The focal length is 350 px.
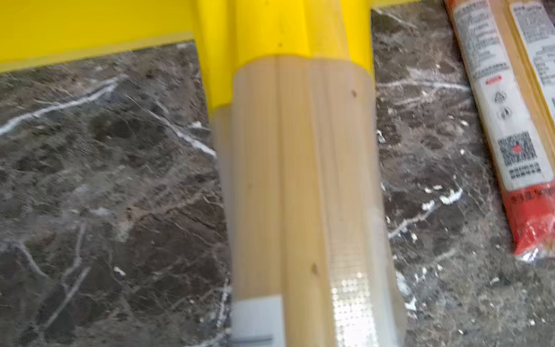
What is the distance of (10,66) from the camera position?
366 millimetres

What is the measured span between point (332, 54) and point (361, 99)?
0.040 feet

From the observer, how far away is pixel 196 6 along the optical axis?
10.2 centimetres

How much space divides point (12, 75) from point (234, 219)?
1.300 ft

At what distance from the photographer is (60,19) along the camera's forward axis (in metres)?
0.38

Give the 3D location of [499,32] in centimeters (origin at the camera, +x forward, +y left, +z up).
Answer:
(29.9, -20.9, 12.4)

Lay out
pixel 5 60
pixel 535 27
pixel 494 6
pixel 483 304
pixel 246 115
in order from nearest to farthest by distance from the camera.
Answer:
1. pixel 246 115
2. pixel 483 304
3. pixel 535 27
4. pixel 494 6
5. pixel 5 60

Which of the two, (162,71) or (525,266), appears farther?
(162,71)

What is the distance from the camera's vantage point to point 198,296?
0.27m

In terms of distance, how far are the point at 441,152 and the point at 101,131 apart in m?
0.30

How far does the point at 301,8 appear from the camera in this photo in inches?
3.27

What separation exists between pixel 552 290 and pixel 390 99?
19.3 centimetres

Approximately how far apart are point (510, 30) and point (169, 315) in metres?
0.37

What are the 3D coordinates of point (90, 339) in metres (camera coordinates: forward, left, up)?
(0.262, 0.125, -0.106)

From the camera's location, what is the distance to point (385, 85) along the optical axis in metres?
0.33

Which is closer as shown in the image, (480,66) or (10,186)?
(480,66)

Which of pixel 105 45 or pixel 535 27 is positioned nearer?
pixel 535 27

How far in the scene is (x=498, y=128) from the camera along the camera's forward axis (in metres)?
0.27

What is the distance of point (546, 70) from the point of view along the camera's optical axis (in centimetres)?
27.0

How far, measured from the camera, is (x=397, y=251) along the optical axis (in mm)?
262

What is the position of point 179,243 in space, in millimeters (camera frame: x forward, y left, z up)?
(283, 74, -50)

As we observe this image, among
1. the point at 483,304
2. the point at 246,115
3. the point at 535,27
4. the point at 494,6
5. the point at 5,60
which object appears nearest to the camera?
the point at 246,115

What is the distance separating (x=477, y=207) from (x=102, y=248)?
0.977ft
